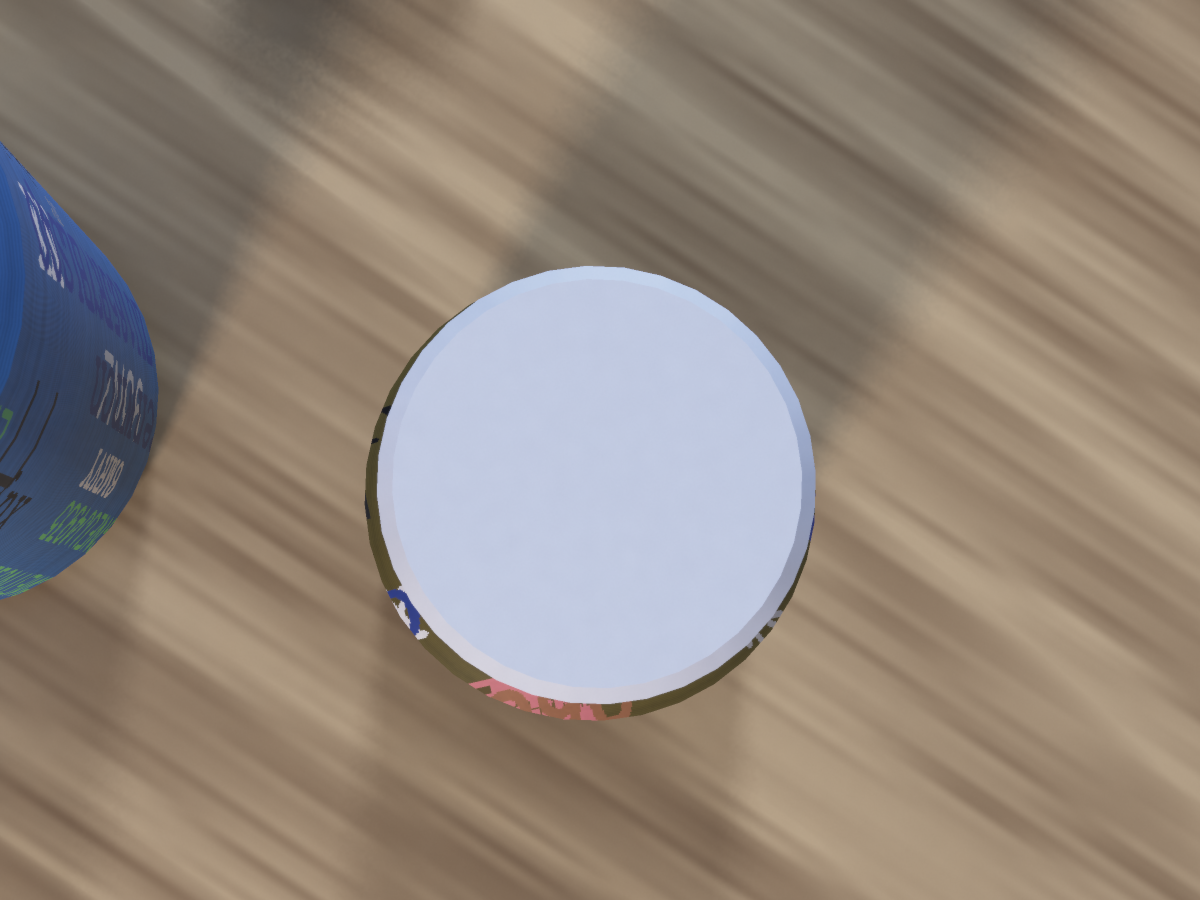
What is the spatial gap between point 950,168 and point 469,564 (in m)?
0.15

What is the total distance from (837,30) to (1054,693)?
11.8 cm

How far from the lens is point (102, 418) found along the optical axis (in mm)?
352

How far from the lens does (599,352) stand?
30.9 centimetres

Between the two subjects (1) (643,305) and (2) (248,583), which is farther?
(2) (248,583)

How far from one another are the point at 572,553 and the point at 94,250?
10.5 cm

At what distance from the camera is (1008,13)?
421 millimetres

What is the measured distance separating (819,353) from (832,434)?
1.4cm

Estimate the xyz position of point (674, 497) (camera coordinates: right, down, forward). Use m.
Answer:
(0.009, 0.006, 0.307)

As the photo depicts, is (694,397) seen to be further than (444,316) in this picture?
No

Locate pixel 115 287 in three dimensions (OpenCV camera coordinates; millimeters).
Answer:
(-74, -25, 373)

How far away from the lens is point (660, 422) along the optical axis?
30.8cm

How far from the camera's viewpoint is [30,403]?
0.30 m

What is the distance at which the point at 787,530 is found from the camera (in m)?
0.31

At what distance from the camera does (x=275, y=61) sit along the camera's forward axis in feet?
1.36

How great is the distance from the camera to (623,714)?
324 millimetres
